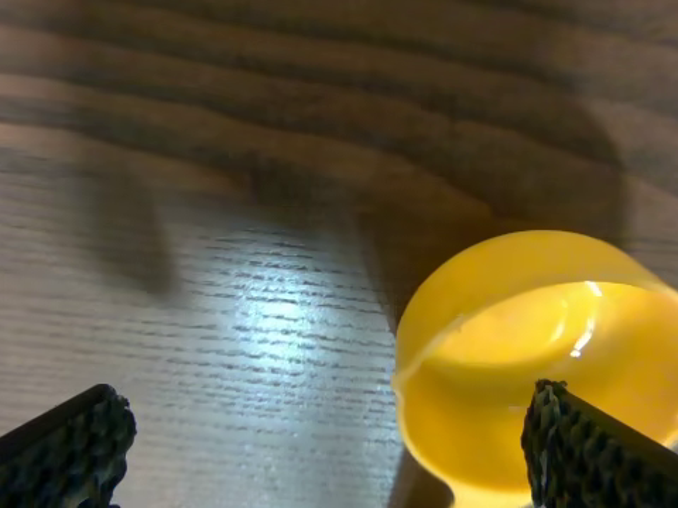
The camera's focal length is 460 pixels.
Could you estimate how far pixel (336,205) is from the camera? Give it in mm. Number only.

113

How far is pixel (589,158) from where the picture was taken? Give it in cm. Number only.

11.1

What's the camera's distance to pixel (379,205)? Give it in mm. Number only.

114

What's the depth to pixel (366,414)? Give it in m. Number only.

0.135

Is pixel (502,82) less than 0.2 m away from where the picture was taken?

yep

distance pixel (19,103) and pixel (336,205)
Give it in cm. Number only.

7.7

